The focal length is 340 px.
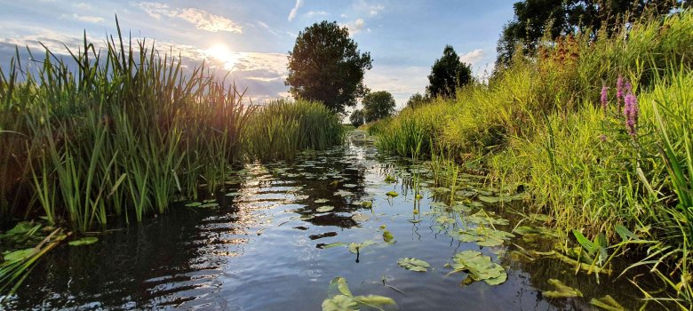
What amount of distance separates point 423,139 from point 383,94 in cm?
6497

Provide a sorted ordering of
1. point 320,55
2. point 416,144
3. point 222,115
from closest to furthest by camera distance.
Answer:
point 222,115 → point 416,144 → point 320,55

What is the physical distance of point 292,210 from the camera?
425 cm

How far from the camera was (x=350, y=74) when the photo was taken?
3997cm

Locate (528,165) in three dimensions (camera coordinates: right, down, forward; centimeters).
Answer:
(236, 13, 439)

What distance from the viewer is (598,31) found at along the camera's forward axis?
20.3 feet

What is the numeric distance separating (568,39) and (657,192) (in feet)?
14.7

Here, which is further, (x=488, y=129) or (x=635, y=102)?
(x=488, y=129)

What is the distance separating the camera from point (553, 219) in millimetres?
3416

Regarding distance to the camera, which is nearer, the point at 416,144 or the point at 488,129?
the point at 488,129

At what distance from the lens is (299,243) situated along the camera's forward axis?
121 inches

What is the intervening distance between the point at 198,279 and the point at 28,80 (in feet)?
8.85

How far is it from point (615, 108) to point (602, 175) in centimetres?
109

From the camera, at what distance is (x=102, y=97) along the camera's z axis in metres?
3.38

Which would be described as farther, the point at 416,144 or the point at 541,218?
the point at 416,144

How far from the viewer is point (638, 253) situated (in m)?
2.63

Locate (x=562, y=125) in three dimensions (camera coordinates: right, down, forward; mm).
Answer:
(2658, -366, 4148)

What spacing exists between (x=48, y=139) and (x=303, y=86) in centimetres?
3646

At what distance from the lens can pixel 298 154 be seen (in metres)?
10.6

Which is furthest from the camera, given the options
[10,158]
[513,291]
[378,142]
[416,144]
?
[378,142]

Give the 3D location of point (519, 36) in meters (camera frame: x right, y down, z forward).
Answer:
(14.25, -9.78, 27.84)

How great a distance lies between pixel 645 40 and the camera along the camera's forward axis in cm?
514

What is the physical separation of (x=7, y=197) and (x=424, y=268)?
4.11 metres
